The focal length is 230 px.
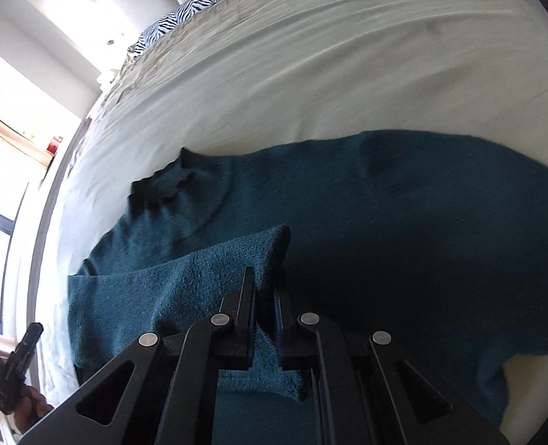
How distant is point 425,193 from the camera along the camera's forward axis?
15.1 cm

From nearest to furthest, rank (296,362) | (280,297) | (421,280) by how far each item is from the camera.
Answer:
1. (296,362)
2. (280,297)
3. (421,280)

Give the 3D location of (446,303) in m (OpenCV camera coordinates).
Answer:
(0.117, 0.056, 0.119)

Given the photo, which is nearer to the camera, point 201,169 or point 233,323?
point 233,323

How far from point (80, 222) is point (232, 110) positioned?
1.444 feet

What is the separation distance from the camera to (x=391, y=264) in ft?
0.47

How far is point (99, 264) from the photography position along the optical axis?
11.54 inches

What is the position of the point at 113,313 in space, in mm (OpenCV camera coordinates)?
(-200, 118, 226)

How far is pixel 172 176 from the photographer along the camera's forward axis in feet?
0.90

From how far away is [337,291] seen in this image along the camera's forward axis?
6.02 inches

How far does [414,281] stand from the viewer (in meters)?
0.13

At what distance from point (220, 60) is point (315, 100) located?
30.1cm

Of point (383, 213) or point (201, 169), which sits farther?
point (201, 169)

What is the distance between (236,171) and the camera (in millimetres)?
237

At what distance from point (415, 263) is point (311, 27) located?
41.8cm

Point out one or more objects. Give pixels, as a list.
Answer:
- sleeve [202, 272]

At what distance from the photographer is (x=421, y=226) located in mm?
144

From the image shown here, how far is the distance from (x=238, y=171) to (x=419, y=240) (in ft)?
0.60
